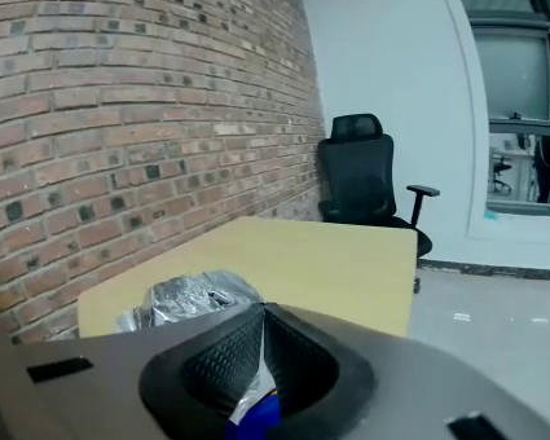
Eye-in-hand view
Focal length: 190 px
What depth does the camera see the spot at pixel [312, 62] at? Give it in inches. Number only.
47.4
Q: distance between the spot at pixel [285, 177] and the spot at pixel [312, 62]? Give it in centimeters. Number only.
99.3
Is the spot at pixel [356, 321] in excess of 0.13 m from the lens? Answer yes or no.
yes
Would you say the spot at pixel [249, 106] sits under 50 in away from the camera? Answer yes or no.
yes
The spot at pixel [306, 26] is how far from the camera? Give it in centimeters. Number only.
110.3
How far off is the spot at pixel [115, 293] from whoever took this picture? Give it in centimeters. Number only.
36.4
